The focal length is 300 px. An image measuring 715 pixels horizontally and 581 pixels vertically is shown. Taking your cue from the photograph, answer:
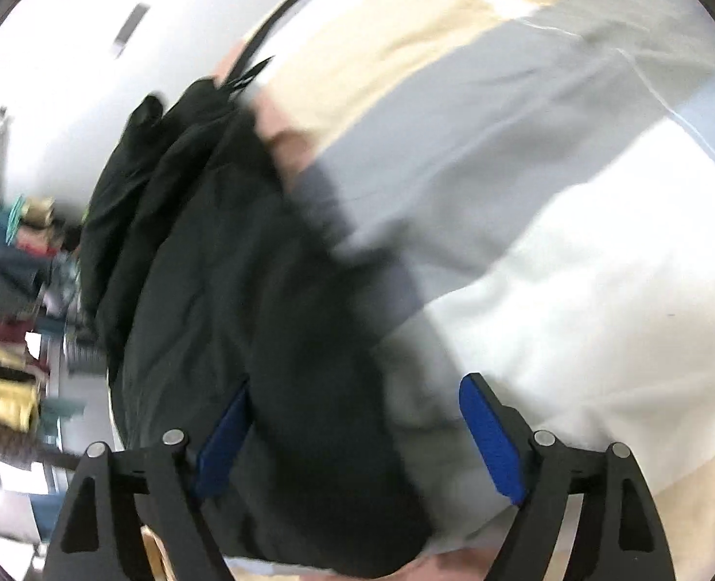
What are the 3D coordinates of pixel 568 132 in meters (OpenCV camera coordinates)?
(0.103, -0.078, 0.104)

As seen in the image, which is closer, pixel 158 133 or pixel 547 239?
pixel 547 239

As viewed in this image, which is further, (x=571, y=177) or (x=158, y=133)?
(x=158, y=133)

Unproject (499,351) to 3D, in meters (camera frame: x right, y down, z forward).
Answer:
(0.060, 0.026, 0.115)

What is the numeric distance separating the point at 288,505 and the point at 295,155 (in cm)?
23.8

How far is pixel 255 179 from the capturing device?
17.0 centimetres

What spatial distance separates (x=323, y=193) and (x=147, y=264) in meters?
0.254

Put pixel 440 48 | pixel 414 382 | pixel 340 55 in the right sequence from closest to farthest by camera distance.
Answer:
pixel 414 382 < pixel 440 48 < pixel 340 55

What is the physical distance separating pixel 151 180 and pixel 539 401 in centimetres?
36.9

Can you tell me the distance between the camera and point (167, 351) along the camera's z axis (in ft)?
0.638

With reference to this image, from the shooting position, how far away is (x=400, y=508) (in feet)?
0.325

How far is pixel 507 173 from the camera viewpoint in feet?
0.403

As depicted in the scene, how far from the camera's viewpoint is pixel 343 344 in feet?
0.438

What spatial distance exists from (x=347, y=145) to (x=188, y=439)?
0.193 m

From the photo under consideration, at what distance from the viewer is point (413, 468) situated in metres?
0.122

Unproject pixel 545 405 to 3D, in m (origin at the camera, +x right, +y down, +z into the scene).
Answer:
(0.074, 0.045, 0.095)

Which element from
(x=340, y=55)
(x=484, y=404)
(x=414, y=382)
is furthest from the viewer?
(x=340, y=55)

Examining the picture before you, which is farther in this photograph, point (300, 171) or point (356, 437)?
point (300, 171)

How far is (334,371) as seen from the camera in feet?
0.403

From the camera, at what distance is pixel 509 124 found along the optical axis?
0.401 feet

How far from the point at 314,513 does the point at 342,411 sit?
0.147 ft

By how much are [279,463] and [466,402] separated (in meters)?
0.077

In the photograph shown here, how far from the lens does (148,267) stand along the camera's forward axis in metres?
0.298
